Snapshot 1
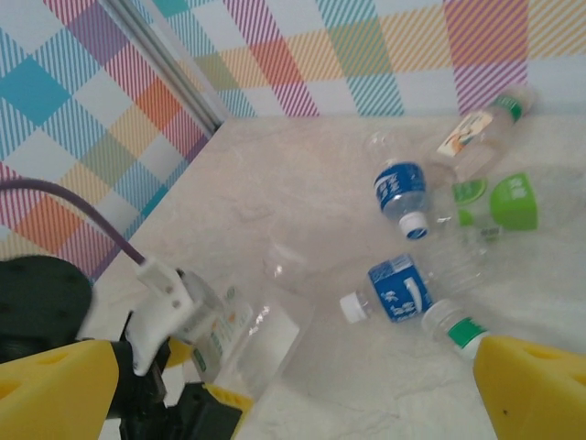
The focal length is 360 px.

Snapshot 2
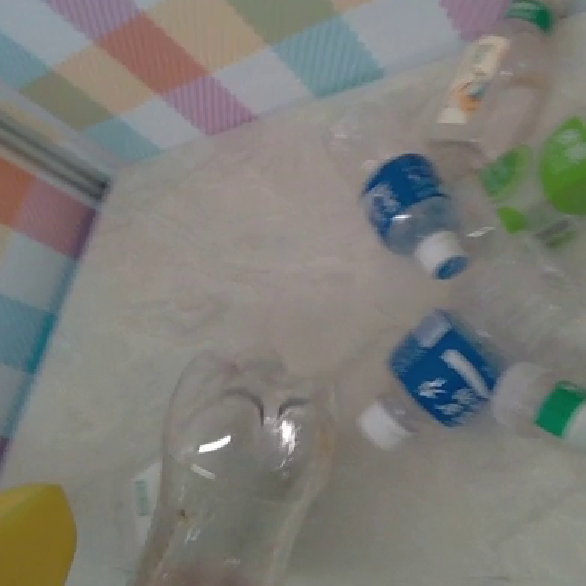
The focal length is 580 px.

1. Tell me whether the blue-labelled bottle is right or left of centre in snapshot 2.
Right.
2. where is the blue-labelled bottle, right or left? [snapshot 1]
Right.
